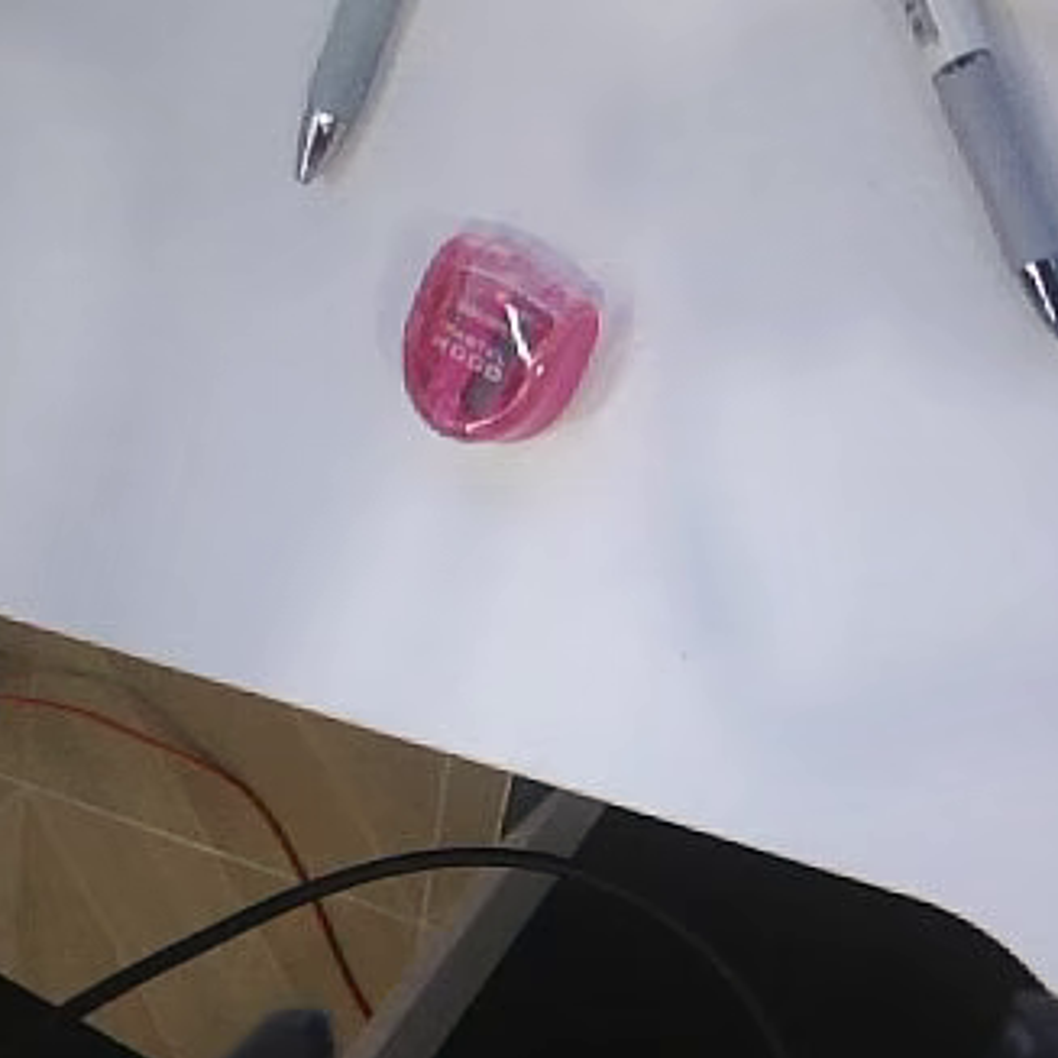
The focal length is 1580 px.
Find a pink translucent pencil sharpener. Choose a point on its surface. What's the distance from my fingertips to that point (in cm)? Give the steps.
Where the fingertips would meet: pixel (651, 1047), depth ~ 12.1 cm
Pink translucent pencil sharpener: pixel (506, 321), depth ~ 33.0 cm
Ahead = object depth - fingertip depth = 33.0 - 12.1 = 20.9 cm
Right of the fingertips ~ -3.2 cm
Down from the fingertips ~ -10.7 cm
Total distance = sqrt(ahead**2 + right**2 + down**2) = sqrt(20.9**2 + (-3.2)**2 + (-10.7)**2) = 23.7 cm
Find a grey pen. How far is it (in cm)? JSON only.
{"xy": [341, 66], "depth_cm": 34.4}
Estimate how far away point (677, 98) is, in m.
0.324
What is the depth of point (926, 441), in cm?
31.6
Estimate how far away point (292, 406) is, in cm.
37.3
